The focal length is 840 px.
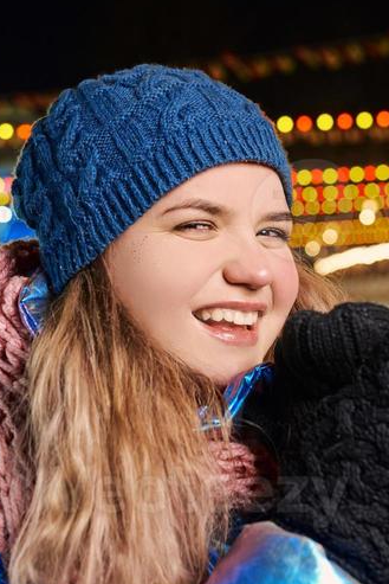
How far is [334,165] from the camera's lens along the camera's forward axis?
809 cm

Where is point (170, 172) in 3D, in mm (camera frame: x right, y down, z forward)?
(-21, -105, 725)

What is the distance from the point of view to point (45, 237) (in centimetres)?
78

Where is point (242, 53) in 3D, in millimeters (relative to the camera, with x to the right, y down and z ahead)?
(279, -1371, 4739)

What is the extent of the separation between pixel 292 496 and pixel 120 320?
8.8 inches

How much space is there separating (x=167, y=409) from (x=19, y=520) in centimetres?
14

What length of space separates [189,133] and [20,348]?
0.24 m

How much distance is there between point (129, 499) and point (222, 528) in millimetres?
95

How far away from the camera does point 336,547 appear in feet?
1.87

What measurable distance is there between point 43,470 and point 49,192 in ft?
0.84

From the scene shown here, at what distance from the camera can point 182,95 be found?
762 mm

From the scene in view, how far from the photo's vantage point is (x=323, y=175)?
9024 mm

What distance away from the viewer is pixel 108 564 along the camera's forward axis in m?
0.65

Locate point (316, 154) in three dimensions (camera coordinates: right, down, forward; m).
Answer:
(1.01, -1.14, 6.87)

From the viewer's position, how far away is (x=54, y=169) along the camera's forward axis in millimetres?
765

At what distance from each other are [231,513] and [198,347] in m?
0.14

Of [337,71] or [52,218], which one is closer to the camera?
[52,218]

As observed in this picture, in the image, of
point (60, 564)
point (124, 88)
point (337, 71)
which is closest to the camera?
point (60, 564)

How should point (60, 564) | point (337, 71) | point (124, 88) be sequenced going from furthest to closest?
point (337, 71) > point (124, 88) > point (60, 564)

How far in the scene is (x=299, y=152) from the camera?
664 cm

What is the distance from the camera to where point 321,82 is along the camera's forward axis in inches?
199

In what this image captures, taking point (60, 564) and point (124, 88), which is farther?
point (124, 88)
